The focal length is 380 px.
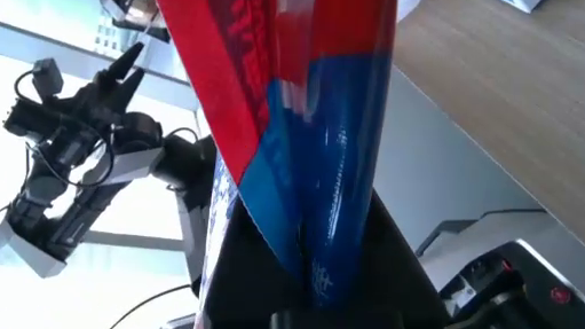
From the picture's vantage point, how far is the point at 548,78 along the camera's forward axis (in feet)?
1.262

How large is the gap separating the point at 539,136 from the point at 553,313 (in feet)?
2.239

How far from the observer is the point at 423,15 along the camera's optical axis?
20.98 inches

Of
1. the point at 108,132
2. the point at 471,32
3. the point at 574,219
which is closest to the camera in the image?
the point at 574,219

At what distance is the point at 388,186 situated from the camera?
1395mm

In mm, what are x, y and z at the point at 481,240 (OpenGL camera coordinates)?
(503, -201, -1047)

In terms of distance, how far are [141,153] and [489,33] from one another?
21.00 inches

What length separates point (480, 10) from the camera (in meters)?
0.463

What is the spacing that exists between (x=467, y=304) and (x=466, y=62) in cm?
77.3

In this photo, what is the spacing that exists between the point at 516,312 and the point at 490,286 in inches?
3.09

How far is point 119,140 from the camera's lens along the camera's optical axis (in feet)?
1.990

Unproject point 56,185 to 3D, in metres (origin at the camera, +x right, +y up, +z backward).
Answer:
(-0.383, -0.034, -0.577)

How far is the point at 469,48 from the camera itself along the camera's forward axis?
461mm

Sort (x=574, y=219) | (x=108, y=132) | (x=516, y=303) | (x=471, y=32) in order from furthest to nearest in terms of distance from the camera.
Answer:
(x=516, y=303)
(x=108, y=132)
(x=471, y=32)
(x=574, y=219)

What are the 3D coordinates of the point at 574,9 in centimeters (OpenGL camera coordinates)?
(27.7, 15.3, -38.3)

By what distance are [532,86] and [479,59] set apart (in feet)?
0.243

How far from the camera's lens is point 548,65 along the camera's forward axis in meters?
0.388

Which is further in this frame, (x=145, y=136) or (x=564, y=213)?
(x=145, y=136)

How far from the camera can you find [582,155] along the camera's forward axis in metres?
0.349

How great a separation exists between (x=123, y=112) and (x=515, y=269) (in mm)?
948

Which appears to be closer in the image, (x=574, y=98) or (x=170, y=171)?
(x=574, y=98)

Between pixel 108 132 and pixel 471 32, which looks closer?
pixel 471 32

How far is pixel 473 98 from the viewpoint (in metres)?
0.443
